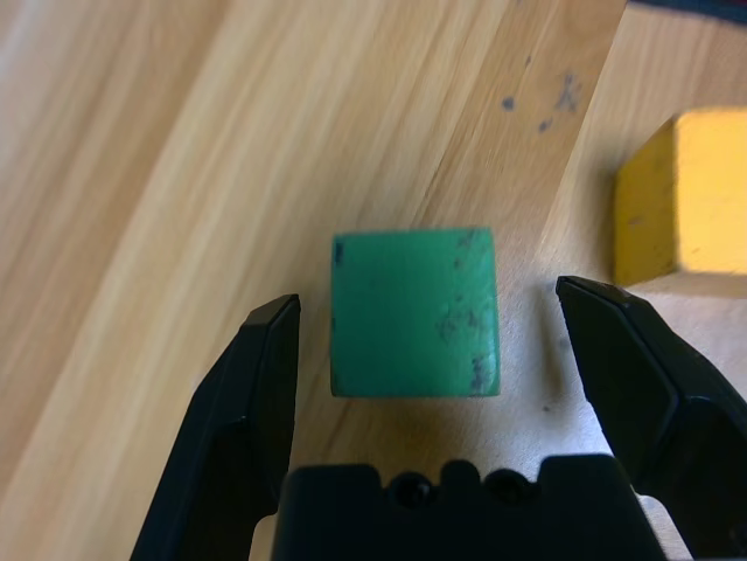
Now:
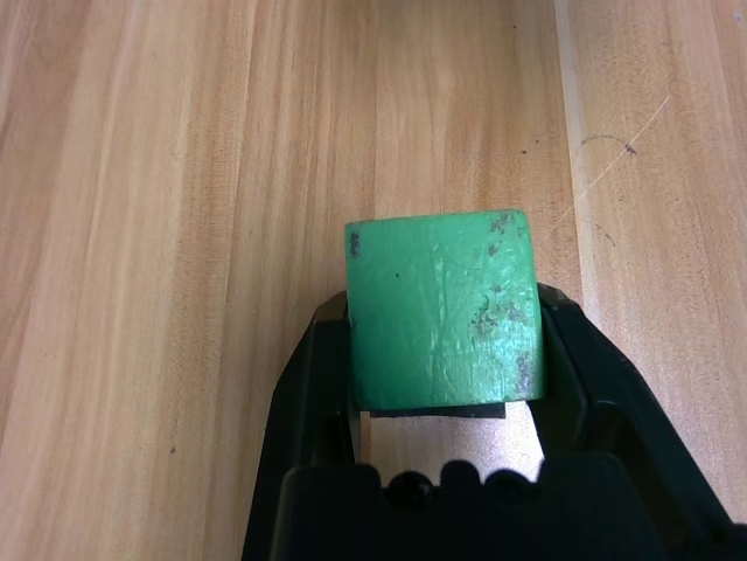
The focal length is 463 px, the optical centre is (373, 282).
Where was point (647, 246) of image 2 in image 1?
out of view
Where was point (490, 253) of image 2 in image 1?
moved
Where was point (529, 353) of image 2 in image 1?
moved
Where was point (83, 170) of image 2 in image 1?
out of view
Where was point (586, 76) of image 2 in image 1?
out of view
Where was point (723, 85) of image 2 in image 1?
out of view
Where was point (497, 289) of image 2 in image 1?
moved
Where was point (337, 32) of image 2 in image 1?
out of view
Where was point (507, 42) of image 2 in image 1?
out of view
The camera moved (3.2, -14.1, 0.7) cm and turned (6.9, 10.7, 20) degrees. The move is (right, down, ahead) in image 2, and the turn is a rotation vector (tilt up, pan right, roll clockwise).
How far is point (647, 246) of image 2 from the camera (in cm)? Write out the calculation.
Same point in image 1: out of view, so can't triangulate
Depth by eye: about 17.9 cm
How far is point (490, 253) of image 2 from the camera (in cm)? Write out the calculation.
Same point in image 1: it moved, so can't triangulate
Depth by eye: about 10.0 cm
